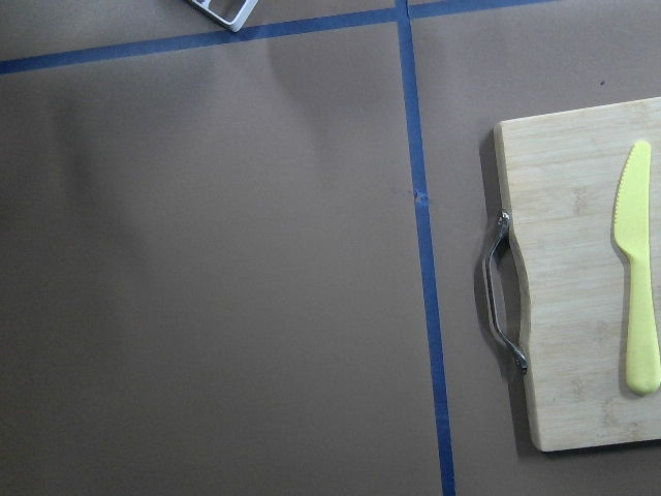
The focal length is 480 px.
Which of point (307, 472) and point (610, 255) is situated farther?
point (307, 472)

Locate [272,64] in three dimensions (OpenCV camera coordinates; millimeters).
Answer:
(-42, -134, 346)

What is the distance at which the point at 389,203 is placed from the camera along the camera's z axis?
34.6 centimetres

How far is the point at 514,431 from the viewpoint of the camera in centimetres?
34.6

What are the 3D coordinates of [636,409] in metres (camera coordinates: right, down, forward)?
(0.209, 0.109, 0.327)

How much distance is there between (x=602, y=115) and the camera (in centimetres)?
32.2

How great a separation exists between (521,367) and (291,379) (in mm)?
163

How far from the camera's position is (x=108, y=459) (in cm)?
35.8

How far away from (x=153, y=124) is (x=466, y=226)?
0.239 m

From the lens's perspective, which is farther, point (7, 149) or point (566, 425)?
point (7, 149)

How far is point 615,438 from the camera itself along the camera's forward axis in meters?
0.329

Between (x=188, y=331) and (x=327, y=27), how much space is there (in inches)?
9.53

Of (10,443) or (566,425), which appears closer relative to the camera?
(566,425)

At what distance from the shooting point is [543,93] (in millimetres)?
338

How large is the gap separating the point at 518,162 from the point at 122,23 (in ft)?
0.985

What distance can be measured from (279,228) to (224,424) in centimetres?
15.0

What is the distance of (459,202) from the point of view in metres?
0.343

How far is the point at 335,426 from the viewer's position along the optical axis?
1.154 feet

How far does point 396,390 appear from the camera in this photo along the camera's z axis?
0.349 meters

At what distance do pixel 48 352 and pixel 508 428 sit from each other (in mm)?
343

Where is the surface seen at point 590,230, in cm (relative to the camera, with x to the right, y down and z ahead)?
(17.5, -1.3, 32.4)
